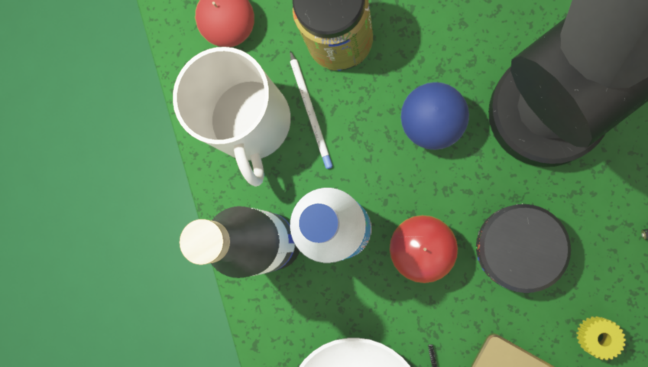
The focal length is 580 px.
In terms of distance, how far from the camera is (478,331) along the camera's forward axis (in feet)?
1.93

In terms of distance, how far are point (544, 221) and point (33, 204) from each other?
115.0 centimetres

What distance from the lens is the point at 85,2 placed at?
1347 millimetres

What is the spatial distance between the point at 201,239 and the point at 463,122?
28.9 cm

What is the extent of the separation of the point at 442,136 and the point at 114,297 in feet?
3.14

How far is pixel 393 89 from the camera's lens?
2.045 feet

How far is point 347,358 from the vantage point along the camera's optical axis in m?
0.59

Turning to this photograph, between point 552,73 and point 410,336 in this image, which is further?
point 410,336

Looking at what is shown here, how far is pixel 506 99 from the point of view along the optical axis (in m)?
0.57

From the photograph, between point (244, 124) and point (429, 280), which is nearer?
point (429, 280)

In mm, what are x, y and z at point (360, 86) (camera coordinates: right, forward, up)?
(39, 628, 105)

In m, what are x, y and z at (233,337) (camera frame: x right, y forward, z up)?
(-0.096, 0.619, -0.164)

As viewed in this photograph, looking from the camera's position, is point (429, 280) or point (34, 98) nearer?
point (429, 280)

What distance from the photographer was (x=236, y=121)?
0.64m

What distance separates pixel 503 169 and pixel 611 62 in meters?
0.25

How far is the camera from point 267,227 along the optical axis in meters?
0.48

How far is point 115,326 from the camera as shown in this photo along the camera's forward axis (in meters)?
1.26
